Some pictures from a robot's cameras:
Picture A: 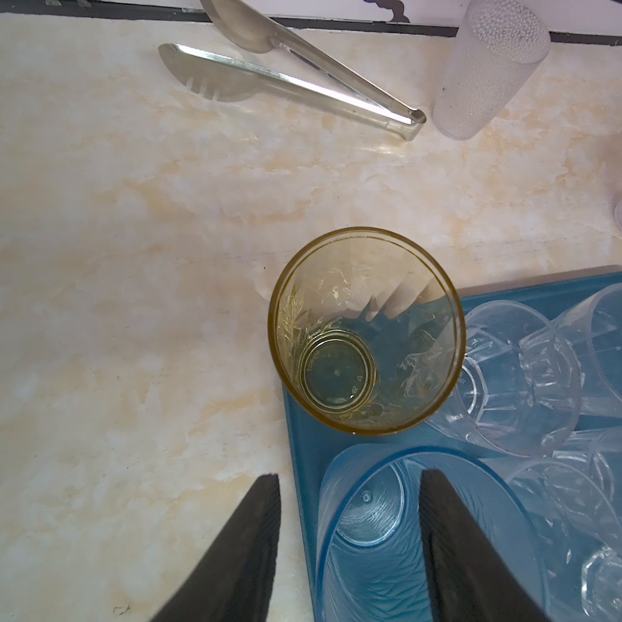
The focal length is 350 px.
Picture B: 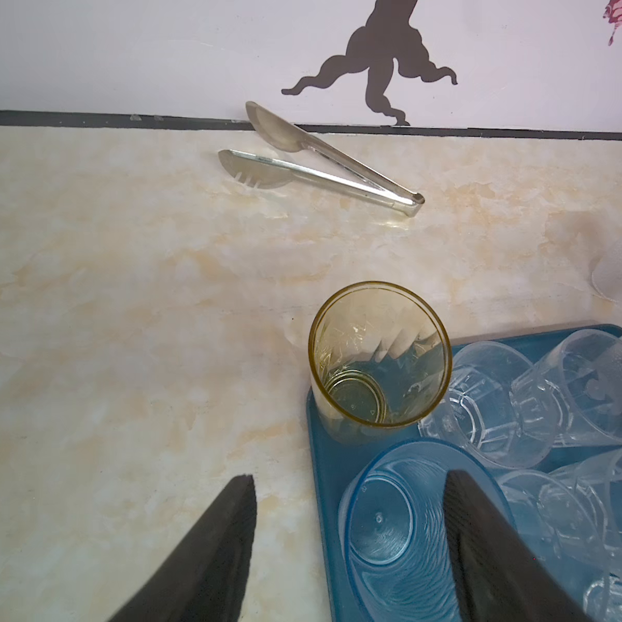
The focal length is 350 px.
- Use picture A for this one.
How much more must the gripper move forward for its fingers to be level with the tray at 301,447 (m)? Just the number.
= 0.116
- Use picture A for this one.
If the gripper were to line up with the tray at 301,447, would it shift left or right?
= left
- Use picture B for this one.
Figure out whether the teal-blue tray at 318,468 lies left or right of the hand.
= left
